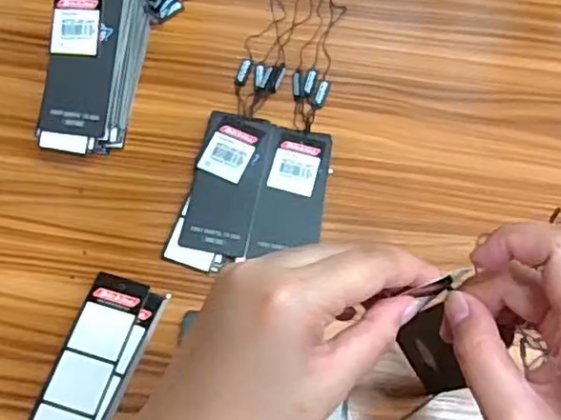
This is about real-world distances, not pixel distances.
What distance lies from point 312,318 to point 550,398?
0.094 m

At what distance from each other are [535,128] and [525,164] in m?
0.036

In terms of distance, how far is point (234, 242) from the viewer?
1.480 feet

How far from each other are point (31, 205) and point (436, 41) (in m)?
0.369

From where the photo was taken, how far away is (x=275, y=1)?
560mm

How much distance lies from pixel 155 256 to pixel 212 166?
3.15 inches

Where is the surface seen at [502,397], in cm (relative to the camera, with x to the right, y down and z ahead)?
(8.2, 6.8, 23.4)

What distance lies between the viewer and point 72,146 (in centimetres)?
45.4

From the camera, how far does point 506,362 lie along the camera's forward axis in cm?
24.1

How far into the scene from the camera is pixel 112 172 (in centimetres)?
48.1

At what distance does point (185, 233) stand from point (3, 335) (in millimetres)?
139

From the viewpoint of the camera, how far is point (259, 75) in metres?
0.518

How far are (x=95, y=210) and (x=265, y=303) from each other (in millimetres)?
289

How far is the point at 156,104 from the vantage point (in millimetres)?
508

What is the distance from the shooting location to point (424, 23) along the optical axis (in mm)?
554

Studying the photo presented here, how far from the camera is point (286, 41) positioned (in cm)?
53.6

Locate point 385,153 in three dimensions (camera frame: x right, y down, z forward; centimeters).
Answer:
(8.5, -4.7, 49.4)

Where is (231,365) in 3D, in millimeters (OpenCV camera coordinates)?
(-17, 53, 218)
